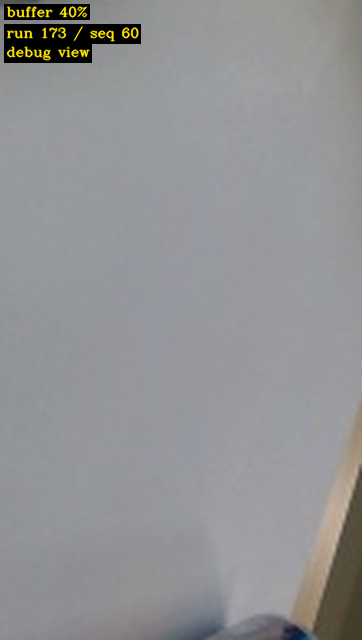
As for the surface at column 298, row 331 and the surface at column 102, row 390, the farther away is the surface at column 298, row 331.
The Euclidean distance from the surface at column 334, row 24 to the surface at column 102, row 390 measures 30 cm.
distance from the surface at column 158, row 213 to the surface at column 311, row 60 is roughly 18 cm
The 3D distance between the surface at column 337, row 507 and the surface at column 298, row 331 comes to 19 cm.
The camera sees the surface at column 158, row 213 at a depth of 28 cm.
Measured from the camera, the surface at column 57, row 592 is 25 cm away.
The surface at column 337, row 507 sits 54 cm from the camera.
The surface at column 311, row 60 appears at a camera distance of 41 cm.
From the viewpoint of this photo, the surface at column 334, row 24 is 43 cm away.
